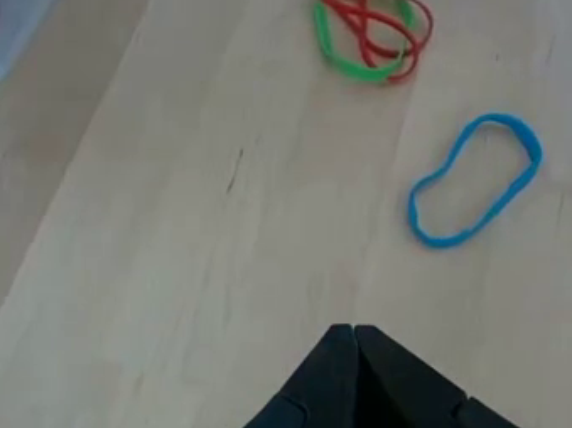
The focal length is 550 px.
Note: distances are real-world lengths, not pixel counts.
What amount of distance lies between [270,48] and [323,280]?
0.393 feet

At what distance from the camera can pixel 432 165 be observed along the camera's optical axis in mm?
244

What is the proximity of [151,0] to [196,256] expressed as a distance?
14.1cm

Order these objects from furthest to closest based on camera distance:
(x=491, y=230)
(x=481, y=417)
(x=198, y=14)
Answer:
(x=198, y=14) → (x=491, y=230) → (x=481, y=417)

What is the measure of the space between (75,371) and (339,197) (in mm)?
130

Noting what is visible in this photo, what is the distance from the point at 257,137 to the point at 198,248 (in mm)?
59

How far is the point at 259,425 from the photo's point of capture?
0.210 ft

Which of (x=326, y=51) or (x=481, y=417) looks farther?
(x=326, y=51)

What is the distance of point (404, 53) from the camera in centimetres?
26.3

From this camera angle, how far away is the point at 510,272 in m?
0.224

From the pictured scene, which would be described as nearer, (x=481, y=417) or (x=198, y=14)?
(x=481, y=417)

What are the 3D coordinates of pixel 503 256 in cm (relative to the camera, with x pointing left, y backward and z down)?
(-9.0, -22.6, 1.8)

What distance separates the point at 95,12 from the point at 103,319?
159 mm

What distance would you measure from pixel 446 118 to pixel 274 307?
11.8 cm

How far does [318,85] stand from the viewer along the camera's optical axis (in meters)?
0.262

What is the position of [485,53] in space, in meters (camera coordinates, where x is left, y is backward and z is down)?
(-0.095, -0.268, -0.077)

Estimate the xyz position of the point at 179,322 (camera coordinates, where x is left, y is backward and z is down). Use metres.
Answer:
(0.043, -0.218, 0.044)

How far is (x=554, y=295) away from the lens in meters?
0.219

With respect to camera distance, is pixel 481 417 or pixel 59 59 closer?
pixel 481 417

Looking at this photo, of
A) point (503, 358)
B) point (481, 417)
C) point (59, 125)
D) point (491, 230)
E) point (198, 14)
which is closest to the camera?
point (481, 417)

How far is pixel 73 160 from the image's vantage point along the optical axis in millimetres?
249

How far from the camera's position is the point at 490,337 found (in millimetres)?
213

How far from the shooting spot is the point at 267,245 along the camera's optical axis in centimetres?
23.1
